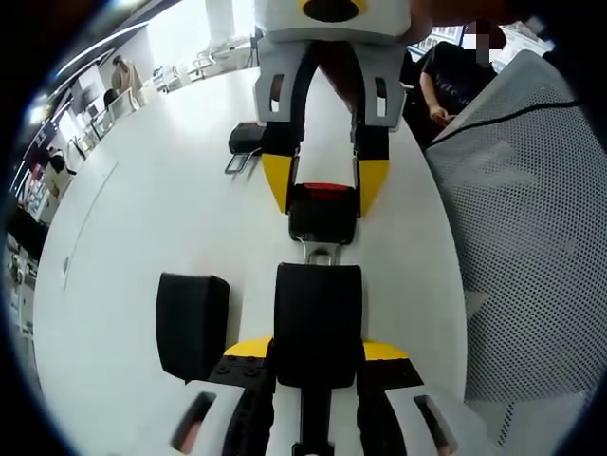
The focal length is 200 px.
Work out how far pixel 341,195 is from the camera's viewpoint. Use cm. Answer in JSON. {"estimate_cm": 14.0}
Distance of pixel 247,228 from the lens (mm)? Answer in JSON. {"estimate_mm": 156}
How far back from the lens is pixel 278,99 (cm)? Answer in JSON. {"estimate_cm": 10.2}
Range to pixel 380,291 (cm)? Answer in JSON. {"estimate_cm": 13.4}
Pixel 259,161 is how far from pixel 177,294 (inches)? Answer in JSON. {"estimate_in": 5.9}
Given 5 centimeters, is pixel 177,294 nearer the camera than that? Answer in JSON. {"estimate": false}
